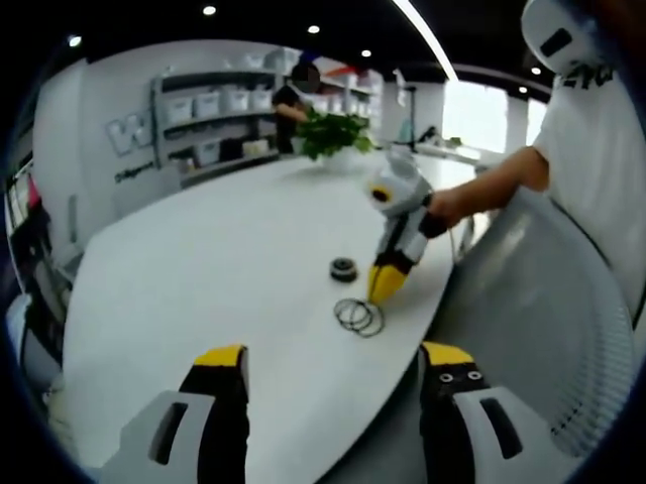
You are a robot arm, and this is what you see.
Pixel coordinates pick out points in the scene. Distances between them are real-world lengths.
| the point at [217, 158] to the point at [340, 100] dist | 2352 mm |
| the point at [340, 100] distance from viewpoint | 3053 mm |
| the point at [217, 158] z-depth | 2018 mm |
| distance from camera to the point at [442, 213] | 266 mm |
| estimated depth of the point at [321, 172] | 964 mm |
